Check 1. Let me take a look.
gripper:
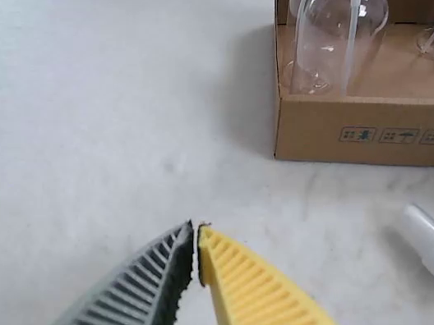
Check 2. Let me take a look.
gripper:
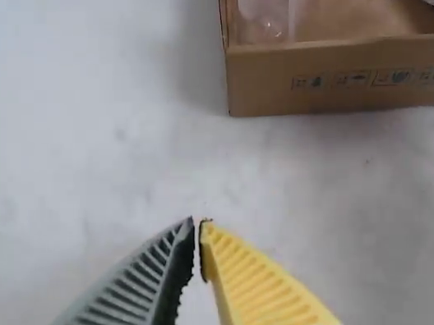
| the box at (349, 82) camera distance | 20.6 cm |
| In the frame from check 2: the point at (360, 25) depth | 26.3 cm |
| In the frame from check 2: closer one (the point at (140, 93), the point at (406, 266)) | the point at (406, 266) |
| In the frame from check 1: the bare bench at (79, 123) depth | 25.7 cm |
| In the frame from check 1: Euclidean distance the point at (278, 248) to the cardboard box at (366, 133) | 8.1 cm |
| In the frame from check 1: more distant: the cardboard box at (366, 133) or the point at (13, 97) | the point at (13, 97) |
